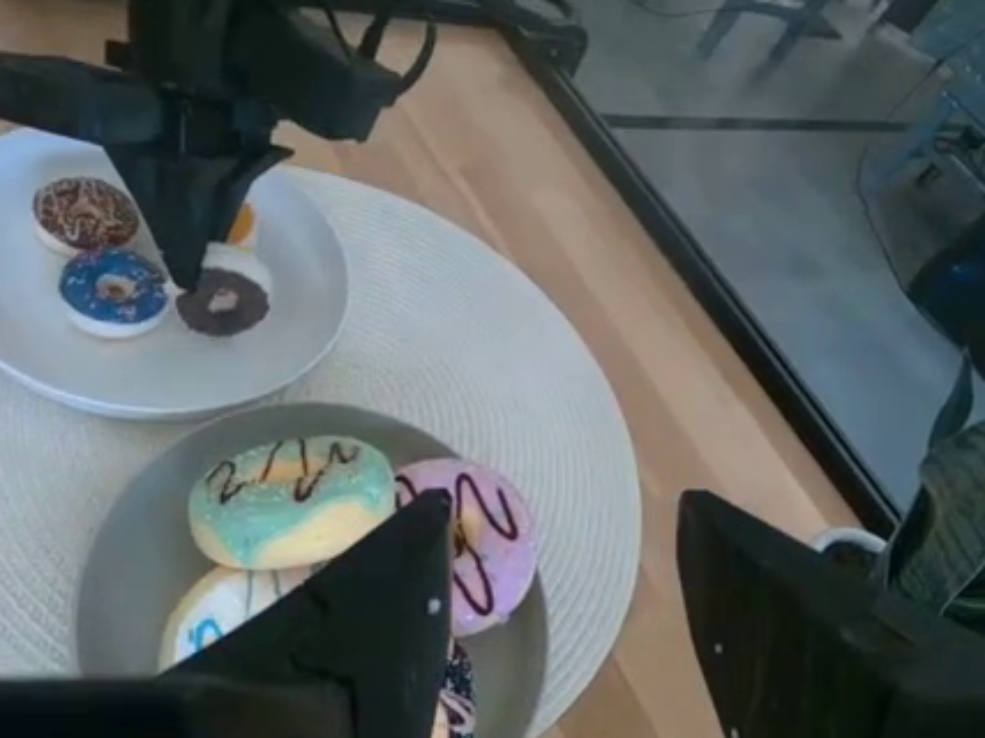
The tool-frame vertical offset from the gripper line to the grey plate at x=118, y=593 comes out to 111 millimeters down.
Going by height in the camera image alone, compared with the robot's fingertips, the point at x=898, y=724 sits lower.
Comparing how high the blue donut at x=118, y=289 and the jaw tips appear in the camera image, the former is higher.
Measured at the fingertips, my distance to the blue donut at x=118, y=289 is 324 millimeters.
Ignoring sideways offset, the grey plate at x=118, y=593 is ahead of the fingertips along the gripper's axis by 142 millimeters.
